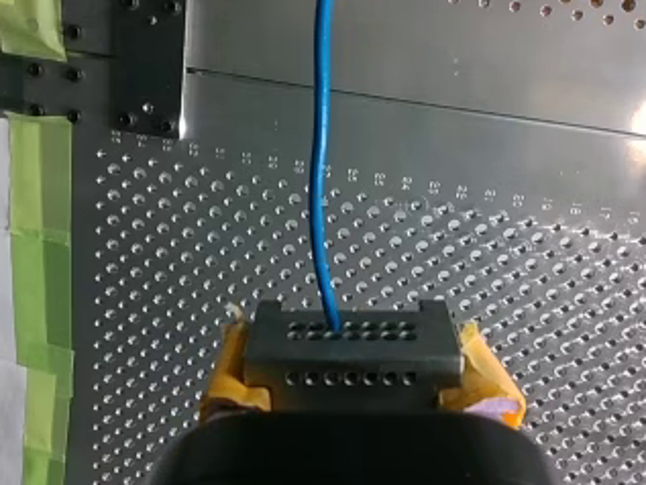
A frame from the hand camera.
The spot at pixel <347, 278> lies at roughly 47 centimeters from the camera.
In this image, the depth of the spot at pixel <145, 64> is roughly 45 centimeters.
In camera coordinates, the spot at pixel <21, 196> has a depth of 49 centimeters.
